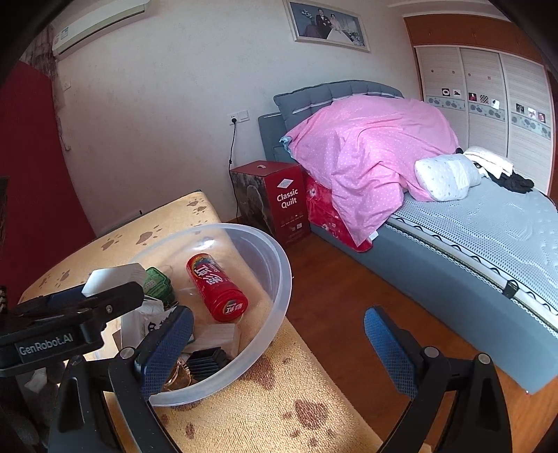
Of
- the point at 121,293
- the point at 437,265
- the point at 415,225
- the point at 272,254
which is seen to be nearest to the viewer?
the point at 121,293

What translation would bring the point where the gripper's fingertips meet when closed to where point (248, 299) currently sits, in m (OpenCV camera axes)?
(-0.032, 0.016, 0.076)

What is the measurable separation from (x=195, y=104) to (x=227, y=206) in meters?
0.87

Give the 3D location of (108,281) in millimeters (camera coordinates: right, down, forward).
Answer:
(-130, 27, 123)

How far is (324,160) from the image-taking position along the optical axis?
113.0cm

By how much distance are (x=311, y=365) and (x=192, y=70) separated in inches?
71.47

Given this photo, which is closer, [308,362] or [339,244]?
[308,362]

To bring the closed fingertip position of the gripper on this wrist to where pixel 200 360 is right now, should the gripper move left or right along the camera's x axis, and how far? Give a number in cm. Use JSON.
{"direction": "left", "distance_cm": 5.7}

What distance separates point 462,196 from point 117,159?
222.3 cm

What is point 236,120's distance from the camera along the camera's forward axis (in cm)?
144.7

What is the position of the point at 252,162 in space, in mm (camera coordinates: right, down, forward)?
(-223, -655, 1602)

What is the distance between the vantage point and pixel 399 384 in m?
0.06

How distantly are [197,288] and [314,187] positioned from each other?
1.24 metres

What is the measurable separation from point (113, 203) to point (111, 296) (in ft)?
5.47

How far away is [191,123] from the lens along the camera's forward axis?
51.27 inches

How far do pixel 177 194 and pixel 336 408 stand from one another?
1.68 metres

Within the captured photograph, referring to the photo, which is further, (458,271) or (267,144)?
(267,144)

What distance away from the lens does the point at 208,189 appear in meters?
1.58

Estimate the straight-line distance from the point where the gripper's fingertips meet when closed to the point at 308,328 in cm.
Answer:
87.4

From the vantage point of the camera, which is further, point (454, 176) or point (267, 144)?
point (267, 144)

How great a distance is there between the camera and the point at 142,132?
3.768 feet

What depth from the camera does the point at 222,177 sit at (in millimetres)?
1591

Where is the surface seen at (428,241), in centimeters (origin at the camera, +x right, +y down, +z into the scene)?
(61.9, -1.8, 75.1)

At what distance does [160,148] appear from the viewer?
127.5 centimetres

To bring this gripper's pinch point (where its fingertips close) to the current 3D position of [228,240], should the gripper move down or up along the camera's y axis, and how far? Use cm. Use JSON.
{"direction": "up", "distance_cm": 4.3}

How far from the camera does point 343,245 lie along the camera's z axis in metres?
1.25

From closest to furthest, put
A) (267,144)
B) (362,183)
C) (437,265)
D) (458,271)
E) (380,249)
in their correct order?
(458,271) → (437,265) → (362,183) → (380,249) → (267,144)
